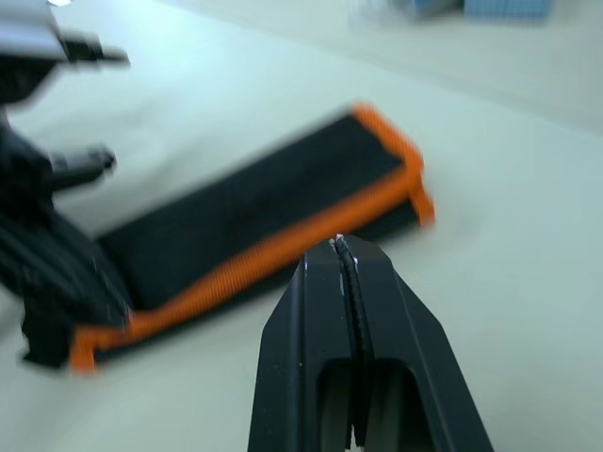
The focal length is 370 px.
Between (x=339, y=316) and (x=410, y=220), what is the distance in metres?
0.109

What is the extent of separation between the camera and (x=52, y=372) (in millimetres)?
148

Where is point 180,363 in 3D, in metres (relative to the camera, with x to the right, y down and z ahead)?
(-0.046, 0.053, 0.143)

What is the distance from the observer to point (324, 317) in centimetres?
6.3

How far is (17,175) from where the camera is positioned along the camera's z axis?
15.3 centimetres

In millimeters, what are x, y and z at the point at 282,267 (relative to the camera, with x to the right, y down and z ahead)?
(-8, 18, 161)

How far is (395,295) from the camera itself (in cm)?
6.8

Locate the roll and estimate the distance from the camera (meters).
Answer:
[265, 206], 0.186 meters

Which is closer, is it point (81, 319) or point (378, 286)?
point (378, 286)

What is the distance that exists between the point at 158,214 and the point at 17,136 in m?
0.070

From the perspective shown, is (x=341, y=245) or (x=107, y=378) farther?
(x=107, y=378)

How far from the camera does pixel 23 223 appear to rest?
15.1 centimetres

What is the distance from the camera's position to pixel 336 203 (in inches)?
6.85

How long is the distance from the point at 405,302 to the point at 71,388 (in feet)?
0.460

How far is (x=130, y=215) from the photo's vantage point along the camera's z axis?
0.686 ft

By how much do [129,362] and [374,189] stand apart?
0.126 m

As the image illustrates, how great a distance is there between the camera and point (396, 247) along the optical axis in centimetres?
16.3

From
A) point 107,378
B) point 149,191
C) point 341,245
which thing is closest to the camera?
point 341,245
